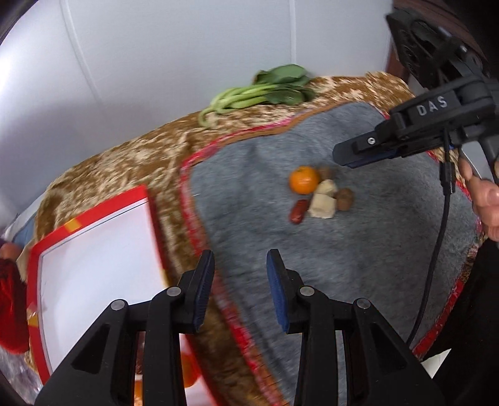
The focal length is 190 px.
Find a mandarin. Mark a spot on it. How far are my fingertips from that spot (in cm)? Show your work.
Where the fingertips would meet: pixel (239, 255), depth: about 13.1 cm
Mandarin: pixel (304, 184), depth: about 20.3 cm
Ahead = object depth - fingertip depth = 20.3 - 13.1 = 7.2 cm
Right of the fingertips: about 7.1 cm
Down from the fingertips: about -5.8 cm
Straight-line distance = sqrt(ahead^2 + right^2 + down^2) = sqrt(7.2^2 + 7.1^2 + (-5.8)^2) = 11.7 cm
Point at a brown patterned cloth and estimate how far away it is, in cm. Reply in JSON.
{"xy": [124, 162], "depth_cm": 27.2}
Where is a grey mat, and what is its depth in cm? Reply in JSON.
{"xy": [343, 265], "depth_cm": 16.3}
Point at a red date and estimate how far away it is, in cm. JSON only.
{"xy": [299, 211], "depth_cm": 20.3}
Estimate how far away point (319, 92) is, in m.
0.342
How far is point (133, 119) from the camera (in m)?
0.295
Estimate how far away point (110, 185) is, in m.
0.250
